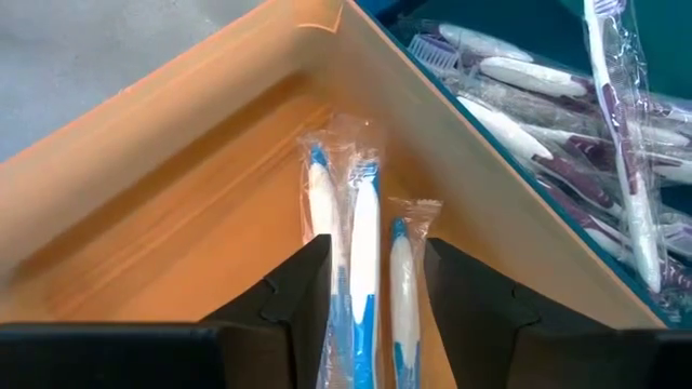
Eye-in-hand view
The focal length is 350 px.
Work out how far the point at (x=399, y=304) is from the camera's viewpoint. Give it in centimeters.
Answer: 16
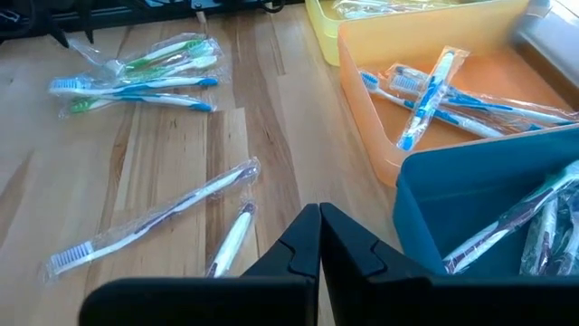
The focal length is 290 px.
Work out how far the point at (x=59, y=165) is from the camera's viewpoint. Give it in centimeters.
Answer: 30
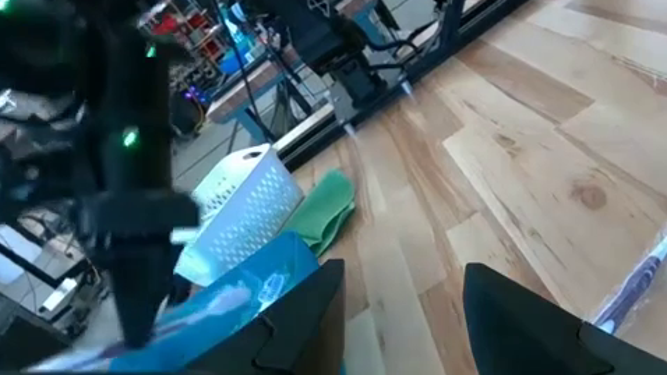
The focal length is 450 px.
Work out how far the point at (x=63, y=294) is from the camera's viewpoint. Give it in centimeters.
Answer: 406
